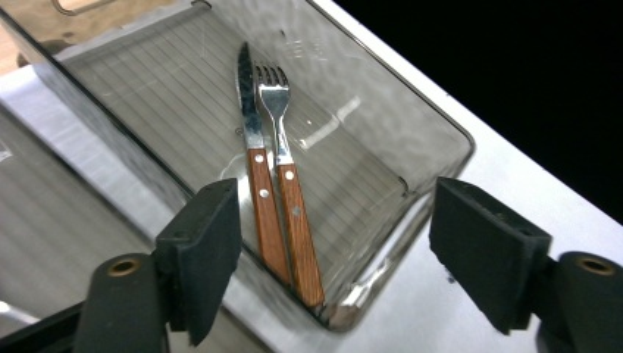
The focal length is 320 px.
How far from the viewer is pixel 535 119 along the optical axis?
1.696 ft

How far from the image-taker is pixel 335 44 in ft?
0.767

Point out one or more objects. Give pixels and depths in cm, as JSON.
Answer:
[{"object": "fork", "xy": [282, 158], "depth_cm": 23.8}, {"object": "knife", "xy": [254, 162], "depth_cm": 22.9}]

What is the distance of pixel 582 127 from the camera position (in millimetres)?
499

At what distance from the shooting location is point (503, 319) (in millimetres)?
72

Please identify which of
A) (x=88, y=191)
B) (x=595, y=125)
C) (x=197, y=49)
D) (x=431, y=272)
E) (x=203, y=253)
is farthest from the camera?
(x=595, y=125)

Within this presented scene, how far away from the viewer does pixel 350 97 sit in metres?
0.255

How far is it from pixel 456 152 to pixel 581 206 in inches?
8.10

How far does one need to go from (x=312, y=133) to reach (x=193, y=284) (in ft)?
0.696

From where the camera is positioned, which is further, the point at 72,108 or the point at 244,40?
the point at 244,40

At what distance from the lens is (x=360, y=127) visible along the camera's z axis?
0.266 m

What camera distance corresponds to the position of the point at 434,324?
0.741 feet

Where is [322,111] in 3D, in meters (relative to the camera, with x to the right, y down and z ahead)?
(0.011, -0.057, 0.280)

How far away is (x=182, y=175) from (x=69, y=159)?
0.070 metres

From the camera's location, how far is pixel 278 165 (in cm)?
23.5

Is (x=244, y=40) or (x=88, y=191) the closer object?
(x=88, y=191)

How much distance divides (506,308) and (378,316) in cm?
16.1

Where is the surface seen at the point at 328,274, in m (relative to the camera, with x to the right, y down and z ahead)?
(0.013, 0.068, 0.220)
